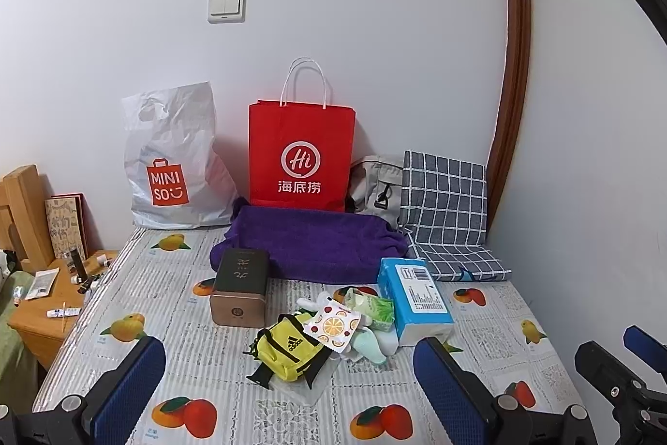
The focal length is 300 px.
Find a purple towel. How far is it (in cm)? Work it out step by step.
Pixel: (310, 242)
Edges: (223, 238), (407, 254)
Size in pixels = √((407 - 223)² + (254 - 238)²) = 185 px
True size ≈ 37.4 cm
Distance = focal length × true size / size in pixels = 300 × 37.4 / 185 = 60.6 cm
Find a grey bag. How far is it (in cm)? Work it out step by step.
Pixel: (375, 185)
Edges: (373, 215), (377, 155)
Size in pixels = √((377 - 373)² + (215 - 155)²) = 60 px
True size ≈ 14.3 cm
Distance = focal length × true size / size in pixels = 300 × 14.3 / 60 = 71.5 cm
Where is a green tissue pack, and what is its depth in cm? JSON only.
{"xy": [369, 306], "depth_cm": 41.3}
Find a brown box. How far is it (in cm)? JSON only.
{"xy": [242, 292], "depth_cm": 41.5}
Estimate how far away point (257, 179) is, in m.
0.657
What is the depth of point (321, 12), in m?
0.535
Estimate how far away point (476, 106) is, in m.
0.656
